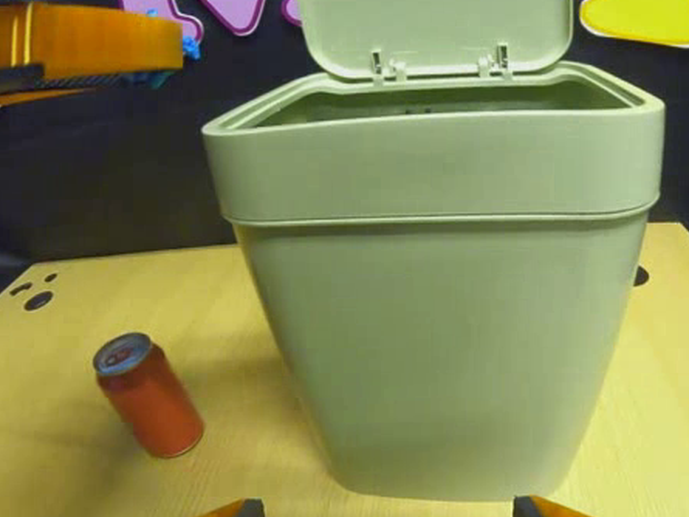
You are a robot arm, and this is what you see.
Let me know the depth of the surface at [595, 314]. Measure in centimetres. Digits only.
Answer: 18.5
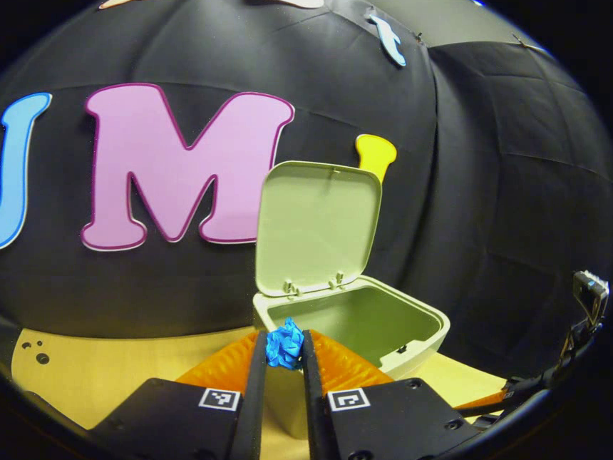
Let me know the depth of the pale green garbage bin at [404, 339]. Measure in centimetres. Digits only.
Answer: 27.5
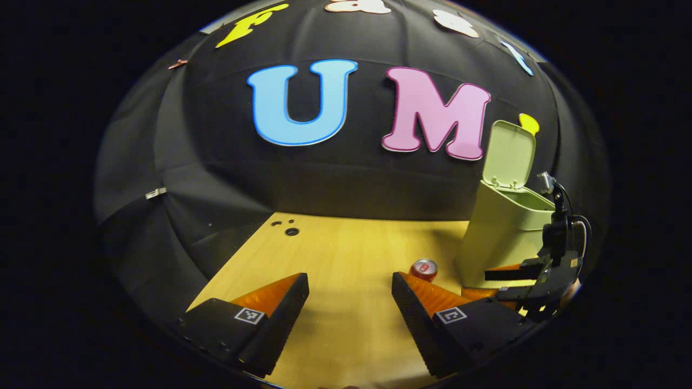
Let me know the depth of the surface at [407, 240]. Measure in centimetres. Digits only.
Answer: 55.5
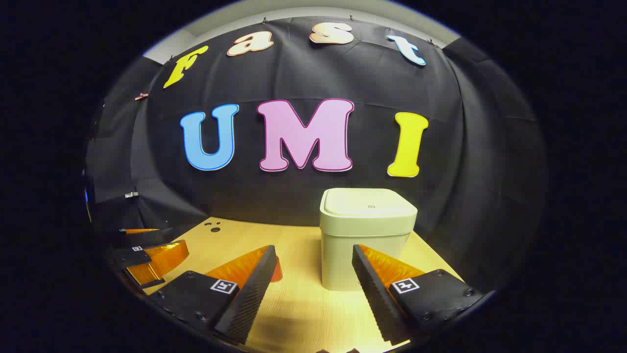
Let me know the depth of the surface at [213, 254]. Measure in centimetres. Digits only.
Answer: 46.4
